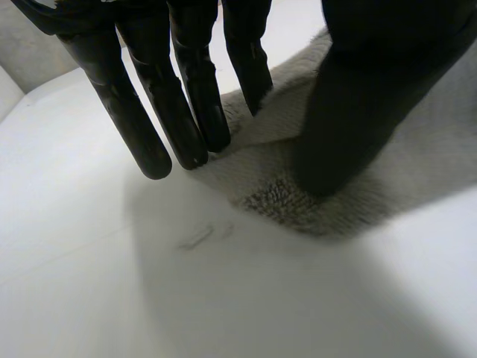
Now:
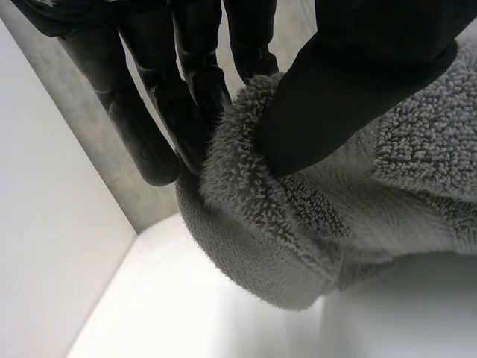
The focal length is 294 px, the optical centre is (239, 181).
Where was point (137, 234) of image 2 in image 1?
[24, 93]
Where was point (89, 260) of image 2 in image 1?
out of view
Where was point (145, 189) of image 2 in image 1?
[25, 31]
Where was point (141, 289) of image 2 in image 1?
[29, 132]
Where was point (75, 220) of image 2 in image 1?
out of view
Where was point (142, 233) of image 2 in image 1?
[31, 91]
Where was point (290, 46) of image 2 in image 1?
out of view
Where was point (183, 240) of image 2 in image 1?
[84, 86]
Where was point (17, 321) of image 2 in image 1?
out of view
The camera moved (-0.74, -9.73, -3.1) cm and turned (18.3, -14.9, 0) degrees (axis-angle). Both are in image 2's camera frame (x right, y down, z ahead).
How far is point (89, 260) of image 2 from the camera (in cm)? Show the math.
Match in image 1: out of view, so can't triangulate
Depth ~ 50.1 cm
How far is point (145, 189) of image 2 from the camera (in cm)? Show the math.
Match in image 1: (25, 31)
Lens distortion: small
With the camera's turn undone = (25, 31) rotated by (-18.3, 14.9, 0) degrees = (139, 147)
Shift in y = 147 - 189 = -42 px
Pixels from centre = 147 - 181 = -34 px
Depth = (focal length * move down - pixels from centre * move ahead) / shift = (294 * (-9.73) - (-34) * (-3.1)) / (-42) = (-2860.62 - 105.4) / (-42) = -2966.02 / (-42) = 70.6 cm
